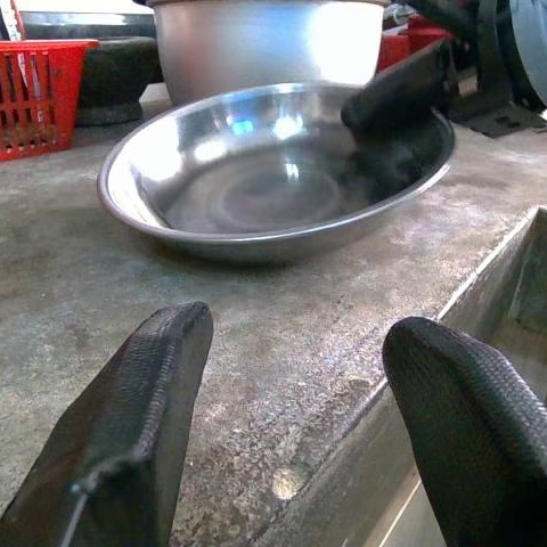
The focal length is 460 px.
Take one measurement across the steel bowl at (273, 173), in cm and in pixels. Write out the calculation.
Physical size: about 14.3 cm
Opposite edges: (98, 182), (447, 165)
Apparent size = sqrt((447 - 98)^2 + (182 - 165)^2) = 349 px
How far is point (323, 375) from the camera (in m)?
0.134
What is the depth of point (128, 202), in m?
0.204
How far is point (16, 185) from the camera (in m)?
0.309
